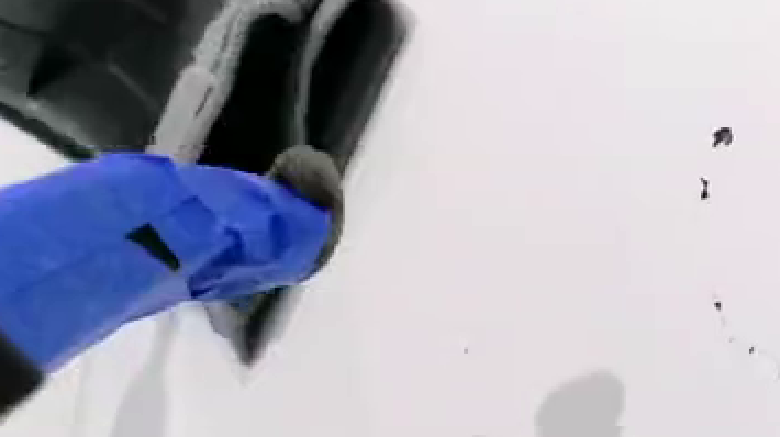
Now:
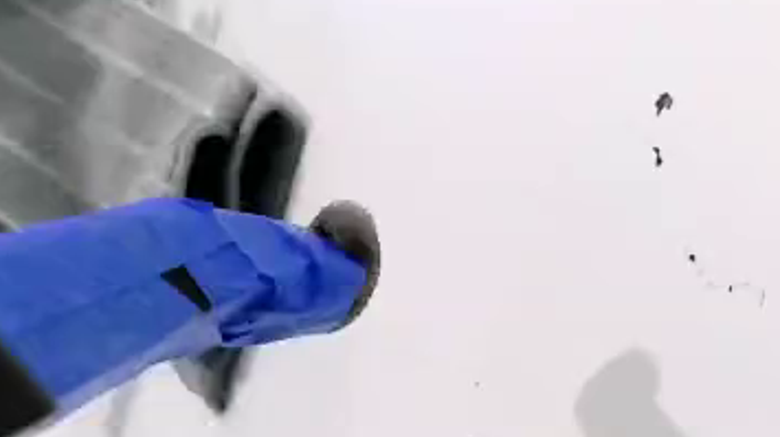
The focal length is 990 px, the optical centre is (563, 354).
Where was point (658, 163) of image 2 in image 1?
[703, 196]
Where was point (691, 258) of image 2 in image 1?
[716, 305]
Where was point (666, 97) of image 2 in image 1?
[726, 132]
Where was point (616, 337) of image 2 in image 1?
[621, 355]
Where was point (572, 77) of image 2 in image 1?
[628, 74]
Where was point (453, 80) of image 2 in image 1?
[499, 29]
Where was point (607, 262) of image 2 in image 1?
[627, 278]
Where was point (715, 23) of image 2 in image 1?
out of view
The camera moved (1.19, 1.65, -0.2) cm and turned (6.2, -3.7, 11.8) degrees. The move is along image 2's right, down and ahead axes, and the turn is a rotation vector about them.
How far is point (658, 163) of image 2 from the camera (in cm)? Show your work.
Match in image 1: (703, 196)
Lens distortion: small
Without the rotation = (703, 196) rotated by (-6.2, 3.7, -11.8) degrees = (742, 271)
Parallax in y = 271 - 163 = 108 px
Pixels from centre = 271 - 354 = -83 px
Depth = (focal length * move down - pixels from centre * move ahead) / parallax = (990 * 1.65 - (-83) * (-0.2)) / 108 = (1633.5 - 16.6) / 108 = 1616.9 / 108 = 15.0 cm
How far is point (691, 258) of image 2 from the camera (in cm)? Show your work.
Match in image 1: (716, 305)
Lens distortion: small
Without the rotation = (716, 305) rotated by (-6.2, 3.7, -11.8) degrees = (779, 374)
Parallax in y = 374 - 258 = 116 px
Pixels from centre = 374 - 354 = 20 px
Depth = (focal length * move down - pixels from centre * move ahead) / parallax = (990 * 1.65 - 20 * (-0.2)) / 116 = (1633.5 - (-4)) / 116 = 1637.5 / 116 = 14.1 cm
